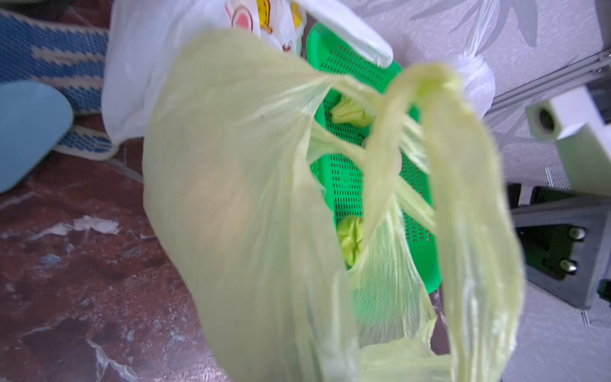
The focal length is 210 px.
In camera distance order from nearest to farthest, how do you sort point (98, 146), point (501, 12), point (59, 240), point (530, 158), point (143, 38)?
point (143, 38) < point (59, 240) < point (98, 146) < point (501, 12) < point (530, 158)

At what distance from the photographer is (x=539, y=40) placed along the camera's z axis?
0.56 m

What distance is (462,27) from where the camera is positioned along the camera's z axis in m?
0.53

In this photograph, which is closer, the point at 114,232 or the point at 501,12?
the point at 114,232

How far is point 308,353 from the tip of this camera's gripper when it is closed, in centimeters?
3.6

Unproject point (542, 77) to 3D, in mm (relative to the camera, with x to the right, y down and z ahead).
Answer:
(728, -322, 653)

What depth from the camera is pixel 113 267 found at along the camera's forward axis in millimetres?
201

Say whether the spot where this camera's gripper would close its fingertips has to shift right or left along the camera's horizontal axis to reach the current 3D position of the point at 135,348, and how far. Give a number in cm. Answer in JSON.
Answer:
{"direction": "left", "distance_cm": 15.8}

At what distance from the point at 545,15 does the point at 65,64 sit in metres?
0.89

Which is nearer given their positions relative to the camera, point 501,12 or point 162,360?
point 162,360

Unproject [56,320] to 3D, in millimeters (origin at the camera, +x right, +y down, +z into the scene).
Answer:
(-204, 100, 176)

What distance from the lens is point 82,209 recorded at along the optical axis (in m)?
0.20

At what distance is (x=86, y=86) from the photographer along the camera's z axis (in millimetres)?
197

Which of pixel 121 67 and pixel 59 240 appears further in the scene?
pixel 59 240

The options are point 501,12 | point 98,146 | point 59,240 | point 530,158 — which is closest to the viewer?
point 59,240

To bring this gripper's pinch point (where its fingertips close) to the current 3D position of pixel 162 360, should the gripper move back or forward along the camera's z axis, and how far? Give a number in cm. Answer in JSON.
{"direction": "forward", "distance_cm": 11.3}

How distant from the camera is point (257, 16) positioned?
0.715ft

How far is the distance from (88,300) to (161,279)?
5.4 cm

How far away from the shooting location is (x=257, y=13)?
0.713 feet

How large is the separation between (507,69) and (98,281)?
100.1 cm

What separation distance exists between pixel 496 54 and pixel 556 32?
4.53 inches

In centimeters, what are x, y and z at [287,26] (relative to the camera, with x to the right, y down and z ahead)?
(-1.9, -17.1, 23.9)

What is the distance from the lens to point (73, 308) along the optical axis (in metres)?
0.18

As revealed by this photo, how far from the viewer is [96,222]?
20.0 centimetres

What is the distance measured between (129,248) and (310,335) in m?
0.23

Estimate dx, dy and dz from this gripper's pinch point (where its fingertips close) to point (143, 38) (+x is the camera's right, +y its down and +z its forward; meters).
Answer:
(-0.116, -0.153, 0.059)

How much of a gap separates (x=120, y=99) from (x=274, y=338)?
207 mm
